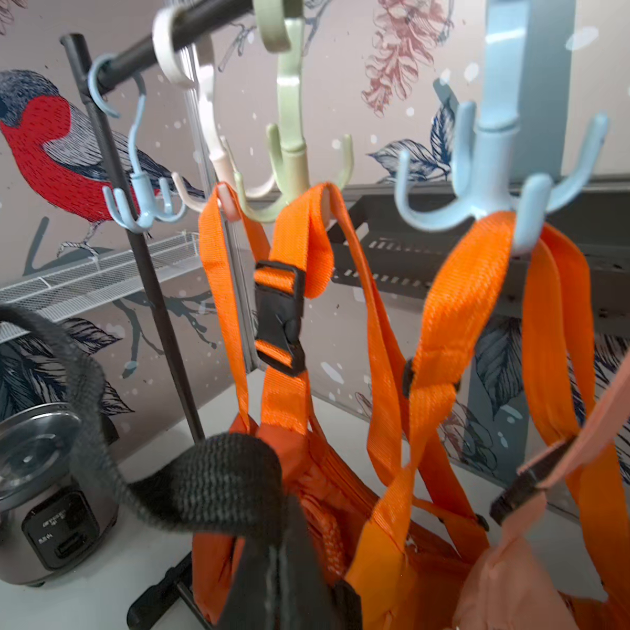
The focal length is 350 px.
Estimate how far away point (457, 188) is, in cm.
17.8
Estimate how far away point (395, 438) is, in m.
0.243
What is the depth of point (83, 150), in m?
0.638
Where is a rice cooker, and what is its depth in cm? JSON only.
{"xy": [46, 521], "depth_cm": 46.5}
